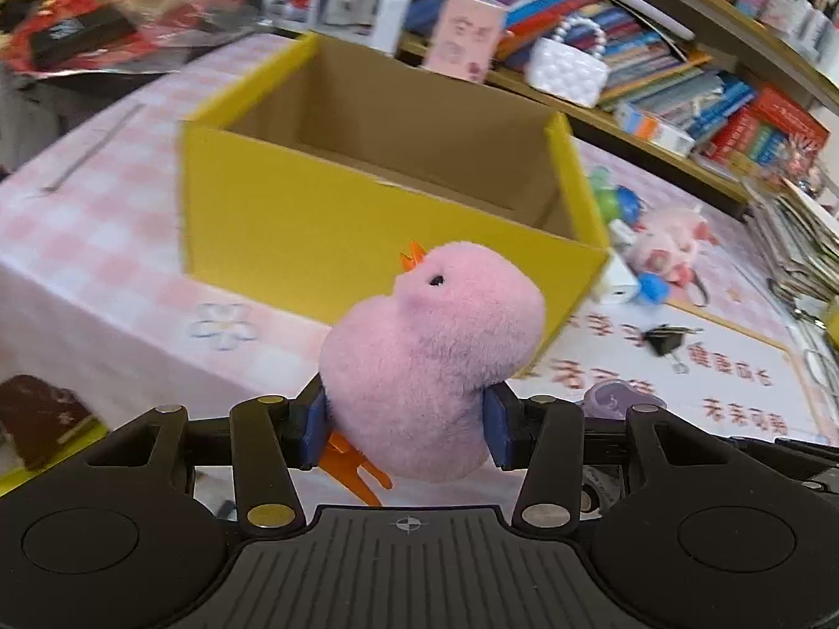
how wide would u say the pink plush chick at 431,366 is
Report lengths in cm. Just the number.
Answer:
5
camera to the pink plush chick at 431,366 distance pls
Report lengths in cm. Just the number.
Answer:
12
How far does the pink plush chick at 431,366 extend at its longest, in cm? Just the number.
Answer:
7
